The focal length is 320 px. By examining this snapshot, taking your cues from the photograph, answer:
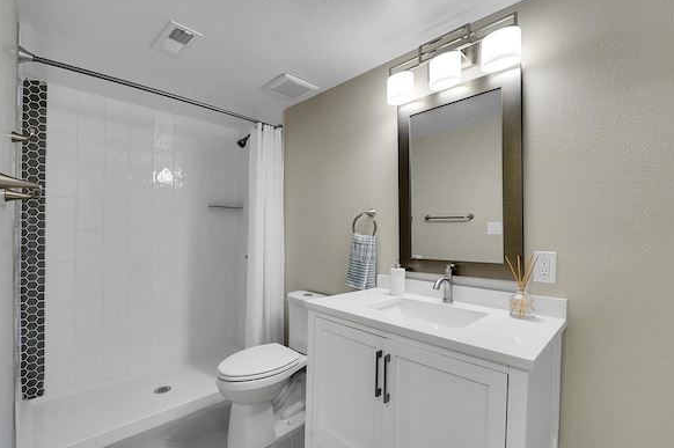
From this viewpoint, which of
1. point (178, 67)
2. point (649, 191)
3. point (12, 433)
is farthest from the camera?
point (178, 67)

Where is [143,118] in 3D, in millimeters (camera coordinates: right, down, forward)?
(-1550, -844, 2596)

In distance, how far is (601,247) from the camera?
1134 mm

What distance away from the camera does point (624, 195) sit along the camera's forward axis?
3.56ft

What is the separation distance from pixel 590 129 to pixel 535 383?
930 millimetres

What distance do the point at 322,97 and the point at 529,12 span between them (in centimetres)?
130

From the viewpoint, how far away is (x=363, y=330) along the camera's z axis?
123 cm

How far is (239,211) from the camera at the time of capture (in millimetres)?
3168

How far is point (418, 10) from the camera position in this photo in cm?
143

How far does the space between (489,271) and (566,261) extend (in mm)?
296

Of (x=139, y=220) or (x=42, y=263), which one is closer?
(x=42, y=263)

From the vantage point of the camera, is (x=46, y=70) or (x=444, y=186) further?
(x=46, y=70)

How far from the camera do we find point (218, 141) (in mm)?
3022

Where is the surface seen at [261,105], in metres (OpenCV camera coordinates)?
(-0.59, -0.93, 2.52)

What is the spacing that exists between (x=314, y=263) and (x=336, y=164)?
2.35ft

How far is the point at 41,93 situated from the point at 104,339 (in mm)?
1768

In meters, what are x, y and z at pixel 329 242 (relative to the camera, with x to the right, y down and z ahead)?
(-0.05, 0.13, 2.19)

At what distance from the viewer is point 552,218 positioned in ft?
4.09

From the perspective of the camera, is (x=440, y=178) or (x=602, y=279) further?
(x=440, y=178)

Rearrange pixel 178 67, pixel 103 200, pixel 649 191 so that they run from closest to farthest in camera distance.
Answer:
pixel 649 191, pixel 178 67, pixel 103 200

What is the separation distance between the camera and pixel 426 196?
166 centimetres

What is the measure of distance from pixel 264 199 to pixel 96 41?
4.19 feet

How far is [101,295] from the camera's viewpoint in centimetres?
242
